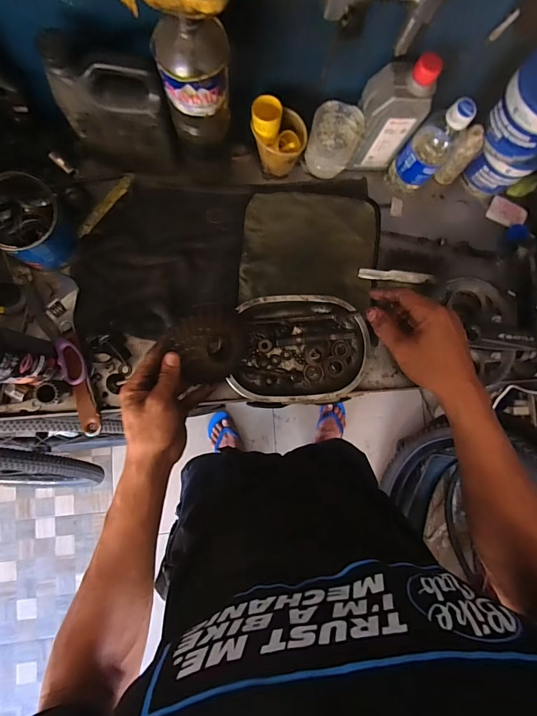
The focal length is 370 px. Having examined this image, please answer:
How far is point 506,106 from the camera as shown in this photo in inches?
19.29

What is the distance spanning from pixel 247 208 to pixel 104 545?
49.5cm

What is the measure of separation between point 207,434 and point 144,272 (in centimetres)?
91.3

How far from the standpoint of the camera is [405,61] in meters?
0.455

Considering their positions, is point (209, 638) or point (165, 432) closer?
point (209, 638)

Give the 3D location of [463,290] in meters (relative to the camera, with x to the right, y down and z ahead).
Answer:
(0.307, -0.107, 0.576)

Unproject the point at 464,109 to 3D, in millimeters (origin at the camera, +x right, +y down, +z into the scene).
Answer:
(250, -317, 466)

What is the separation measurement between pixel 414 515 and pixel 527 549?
1.079 m

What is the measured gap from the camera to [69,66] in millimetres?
394

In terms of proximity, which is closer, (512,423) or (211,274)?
(211,274)

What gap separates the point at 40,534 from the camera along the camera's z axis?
1299mm

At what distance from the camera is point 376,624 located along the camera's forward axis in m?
0.209

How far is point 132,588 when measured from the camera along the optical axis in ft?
1.217

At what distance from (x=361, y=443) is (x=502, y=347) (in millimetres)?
936

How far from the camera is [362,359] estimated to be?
0.558m

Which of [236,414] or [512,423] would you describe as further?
[236,414]

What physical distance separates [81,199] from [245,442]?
1.040 metres

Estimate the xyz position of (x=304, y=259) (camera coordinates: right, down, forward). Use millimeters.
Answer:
(59, -158, 588)

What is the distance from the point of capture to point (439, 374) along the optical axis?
38.0cm

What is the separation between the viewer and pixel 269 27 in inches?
17.28

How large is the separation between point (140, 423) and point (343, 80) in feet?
1.693

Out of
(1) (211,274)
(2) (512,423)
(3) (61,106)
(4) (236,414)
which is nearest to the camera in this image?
(3) (61,106)

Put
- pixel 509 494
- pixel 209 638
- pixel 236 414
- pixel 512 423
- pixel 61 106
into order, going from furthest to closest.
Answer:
1. pixel 236 414
2. pixel 512 423
3. pixel 61 106
4. pixel 509 494
5. pixel 209 638
